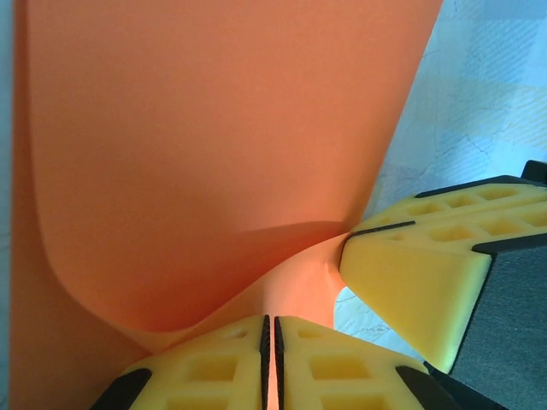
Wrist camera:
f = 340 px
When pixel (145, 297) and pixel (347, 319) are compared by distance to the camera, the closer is pixel (145, 297).
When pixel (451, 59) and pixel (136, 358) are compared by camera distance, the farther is pixel (451, 59).
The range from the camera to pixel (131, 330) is 6 cm.
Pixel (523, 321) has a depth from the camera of 8 cm.
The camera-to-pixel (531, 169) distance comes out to 14 cm.
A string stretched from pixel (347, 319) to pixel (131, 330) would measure 10 cm.
